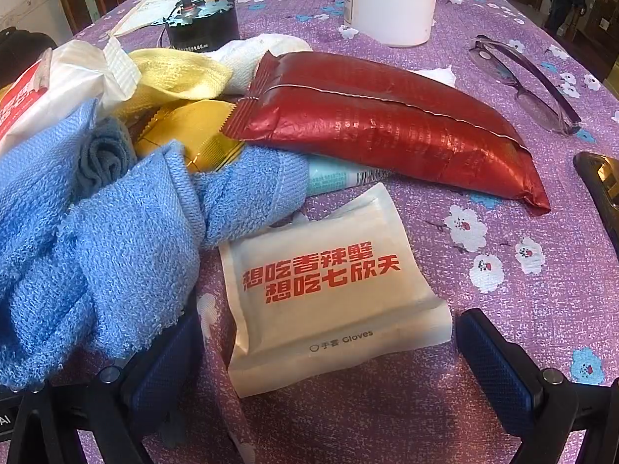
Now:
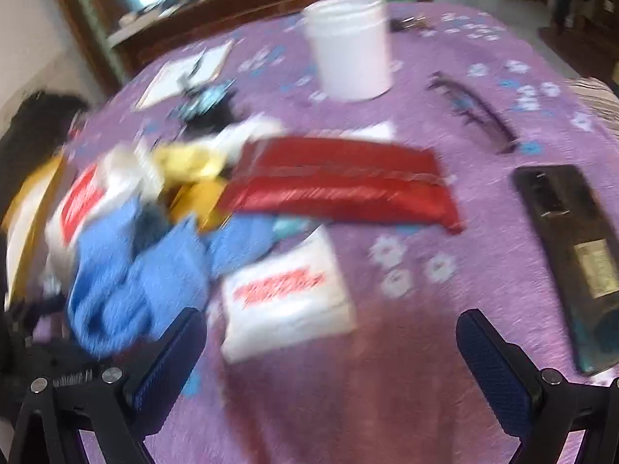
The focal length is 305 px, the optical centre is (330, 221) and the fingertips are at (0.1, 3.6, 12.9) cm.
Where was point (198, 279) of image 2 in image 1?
[183, 249]
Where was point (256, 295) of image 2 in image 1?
[287, 283]
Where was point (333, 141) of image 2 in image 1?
[390, 71]
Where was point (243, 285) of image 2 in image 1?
[262, 265]
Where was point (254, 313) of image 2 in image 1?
[285, 314]
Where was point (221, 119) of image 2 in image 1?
[221, 36]
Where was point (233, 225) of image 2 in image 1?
[246, 164]
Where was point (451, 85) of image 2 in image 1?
[496, 52]
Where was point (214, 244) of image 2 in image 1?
[212, 191]
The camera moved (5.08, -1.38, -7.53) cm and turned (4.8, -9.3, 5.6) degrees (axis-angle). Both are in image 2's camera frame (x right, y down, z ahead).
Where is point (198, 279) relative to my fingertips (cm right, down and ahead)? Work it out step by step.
Same point in image 1: (183, 249)
Lens distortion: too large to triangulate
Estimated depth ≈ 16.9 cm
Right of the camera ≈ -7.9 cm
Down from the camera ≈ 3.5 cm
Offset = (right, down, depth) − fingertips = (-7.9, 3.5, 16.9) − (0.1, 3.6, 12.9) = (-8.0, -0.1, 4.0) cm
Between the fingers? no
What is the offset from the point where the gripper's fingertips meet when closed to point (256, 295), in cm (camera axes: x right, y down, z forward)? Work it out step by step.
Same point in image 1: (287, 283)
Lens distortion: small
Without the rotation = (287, 283) rotated by (-4.8, 9.3, -5.6) degrees = (344, 311)
Shift in x = 344 − 256 = 88 px
Pixels from centre = 344 − 330 = 14 px
Depth = (focal length × move right − pixels from centre × move ahead) / shift = (305 × 5.08 − 14 × (-7.53)) / 88 = (1549.4 − (-105.42)) / 88 = 1654.82 / 88 = 18.8 cm
Right of the camera ≈ -4.8 cm
Down from the camera ≈ 4.8 cm
Offset = (right, down, depth) − fingertips = (-4.8, 4.8, 18.8) − (0.1, 3.6, 12.9) = (-4.9, 1.2, 5.9) cm
Between the fingers? no
